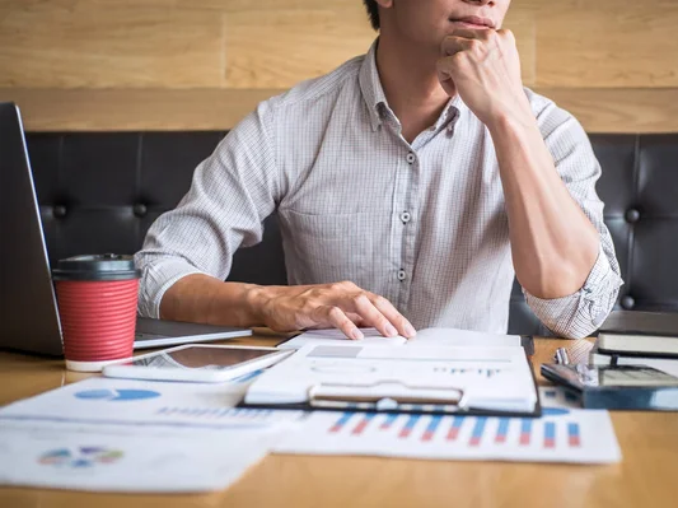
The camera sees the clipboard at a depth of 3ft.
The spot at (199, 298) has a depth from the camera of 5ft.
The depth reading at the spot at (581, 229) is 5ft.
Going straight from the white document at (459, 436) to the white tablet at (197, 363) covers 1ft.
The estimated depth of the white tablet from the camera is 4ft.
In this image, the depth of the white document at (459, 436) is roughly 3ft.
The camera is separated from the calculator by 4ft.
